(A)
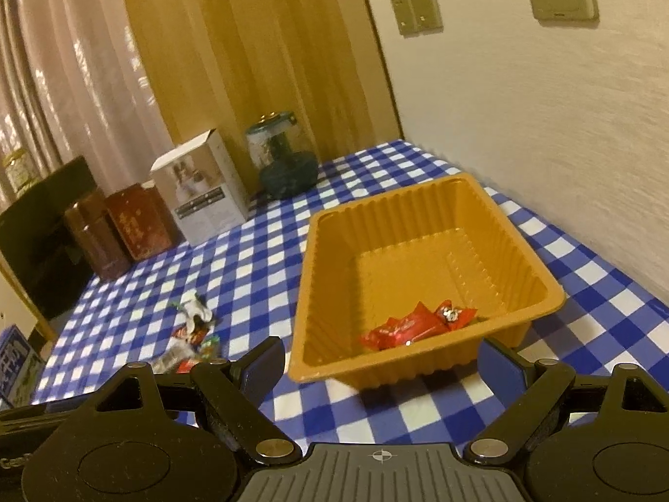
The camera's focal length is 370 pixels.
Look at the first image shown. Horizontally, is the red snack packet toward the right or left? right
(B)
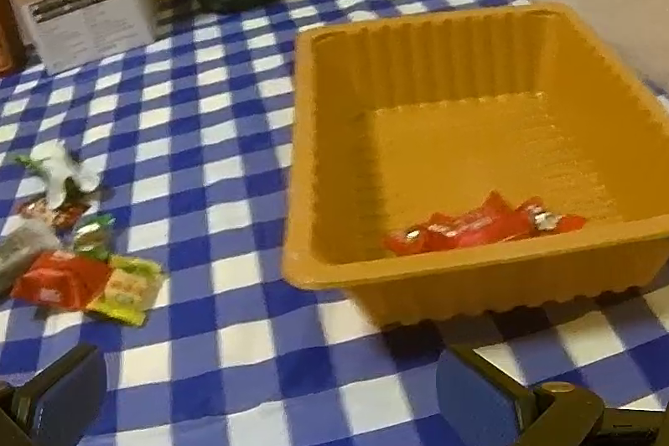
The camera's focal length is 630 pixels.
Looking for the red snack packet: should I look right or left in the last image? left
